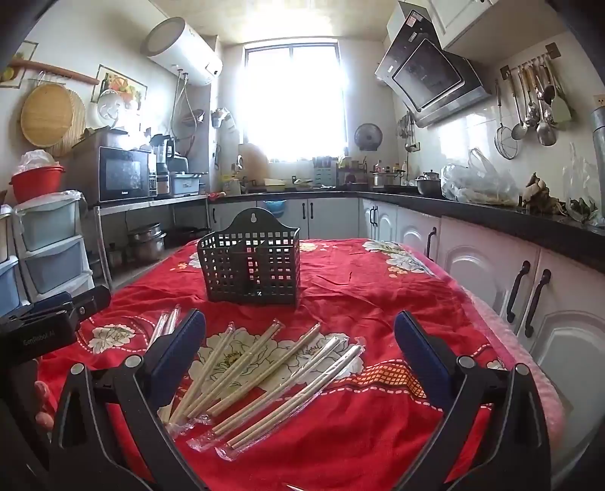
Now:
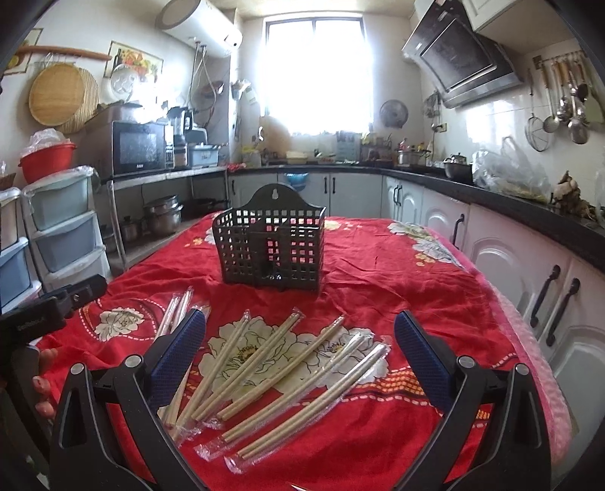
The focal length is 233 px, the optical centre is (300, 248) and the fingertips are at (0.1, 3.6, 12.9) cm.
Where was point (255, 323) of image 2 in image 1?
[239, 333]
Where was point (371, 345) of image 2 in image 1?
[346, 347]
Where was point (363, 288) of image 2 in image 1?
[338, 299]
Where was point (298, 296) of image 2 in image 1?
[278, 309]
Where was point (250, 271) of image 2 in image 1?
[233, 289]
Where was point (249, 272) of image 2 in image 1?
[232, 291]
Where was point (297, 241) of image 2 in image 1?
[274, 259]
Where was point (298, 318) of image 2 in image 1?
[278, 327]
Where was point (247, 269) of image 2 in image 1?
[230, 287]
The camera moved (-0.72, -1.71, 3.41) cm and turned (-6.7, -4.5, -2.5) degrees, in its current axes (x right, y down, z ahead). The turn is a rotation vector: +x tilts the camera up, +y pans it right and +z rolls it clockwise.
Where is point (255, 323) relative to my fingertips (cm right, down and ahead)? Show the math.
In image 1: (239, 333)
Lens distortion: too large to triangulate
Estimated depth ≈ 28.6 cm
Right of the camera ≈ -5.9 cm
Down from the camera ≈ 9.7 cm
Offset = (right, down, depth) − fingertips = (-5.9, 9.7, 28.6) − (0.1, 3.6, 12.9) = (-6.0, 6.1, 15.7) cm
Would closing now pinch that exact spot? no
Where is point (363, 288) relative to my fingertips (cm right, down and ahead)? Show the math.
In image 1: (338, 299)
Lens distortion: small
Corrected for the turn = (338, 299) rotated by (6.7, 4.5, 2.5) degrees = (354, 274)
Shift in y = 274 − 288 = -14 px
Pixels from centre = 274 − 248 = 26 px
Depth = (focal length × move down − pixels from centre × move ahead) / shift = (233 × (-1.71) − 26 × 3.41) / (-14) = (-398.43 − 88.66) / (-14) = -487.09 / (-14) = 34.8 cm
Right of the camera ≈ 9.8 cm
Down from the camera ≈ 6.2 cm
Offset = (right, down, depth) − fingertips = (9.8, 6.2, 34.8) − (0.1, 3.6, 12.9) = (9.7, 2.6, 21.9) cm
Would closing now pinch that exact spot? no
